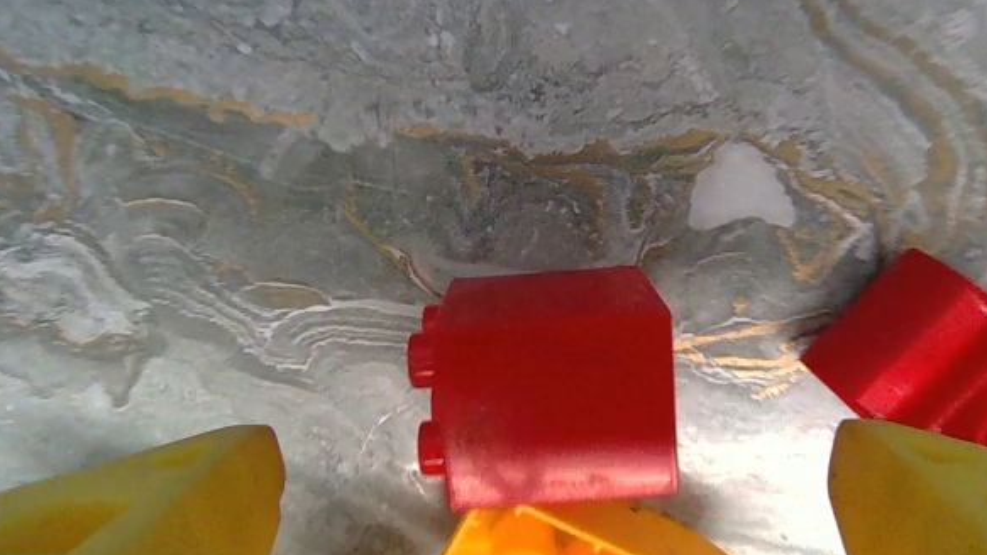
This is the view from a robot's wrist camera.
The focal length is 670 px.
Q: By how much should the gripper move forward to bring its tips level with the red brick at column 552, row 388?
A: 1.4 centimeters forward.
